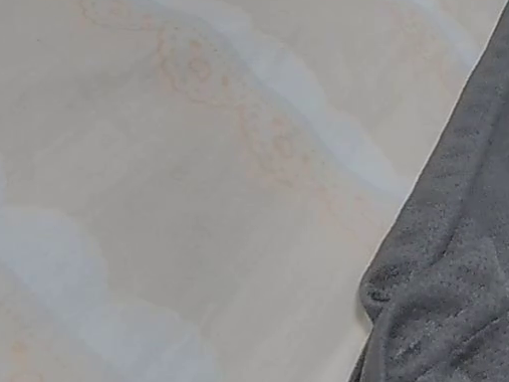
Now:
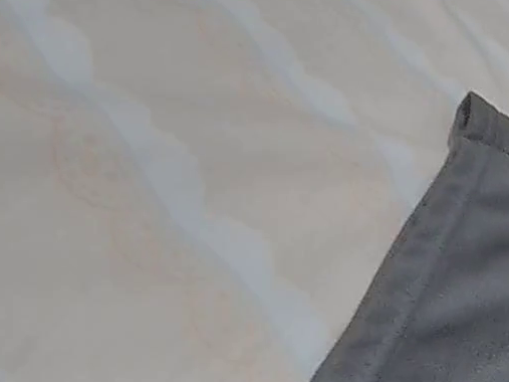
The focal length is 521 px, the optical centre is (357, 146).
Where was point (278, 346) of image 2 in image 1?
[458, 53]
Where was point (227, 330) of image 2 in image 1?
[423, 39]
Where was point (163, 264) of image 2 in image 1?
out of view
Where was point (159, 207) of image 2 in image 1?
out of view
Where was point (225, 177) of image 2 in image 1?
out of view
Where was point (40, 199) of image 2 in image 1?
out of view
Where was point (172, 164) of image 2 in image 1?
out of view
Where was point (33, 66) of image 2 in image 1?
out of view
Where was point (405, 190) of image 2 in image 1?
out of view
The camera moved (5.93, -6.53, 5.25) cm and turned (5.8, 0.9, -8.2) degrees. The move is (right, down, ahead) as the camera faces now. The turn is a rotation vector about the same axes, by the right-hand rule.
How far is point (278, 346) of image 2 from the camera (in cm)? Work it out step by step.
In image 1: (458, 53)
Lens distortion: too large to triangulate
Estimated depth ≈ 13.9 cm
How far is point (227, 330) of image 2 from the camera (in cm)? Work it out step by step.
In image 1: (423, 39)
Lens distortion: too large to triangulate
Estimated depth ≈ 13.4 cm
